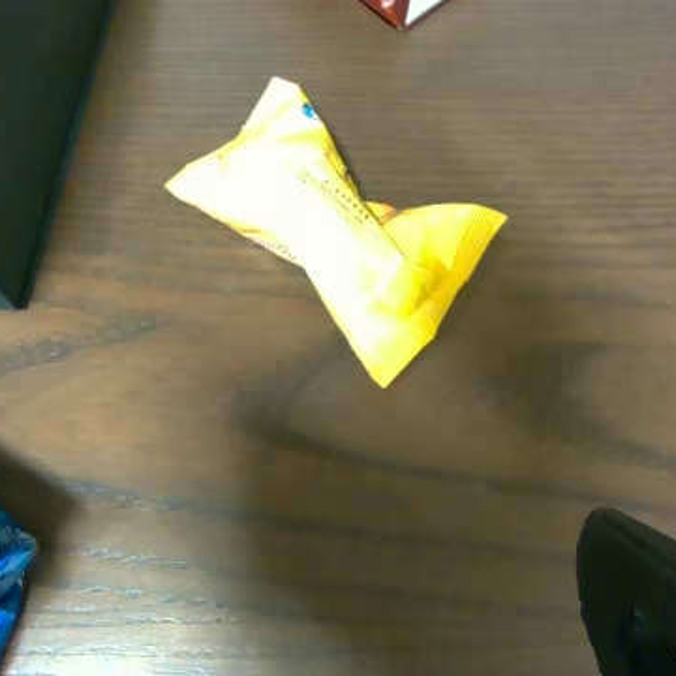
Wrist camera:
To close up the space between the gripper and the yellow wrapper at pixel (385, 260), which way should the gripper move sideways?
right
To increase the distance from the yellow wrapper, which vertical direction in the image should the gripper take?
down
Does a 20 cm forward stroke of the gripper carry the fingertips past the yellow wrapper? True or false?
true
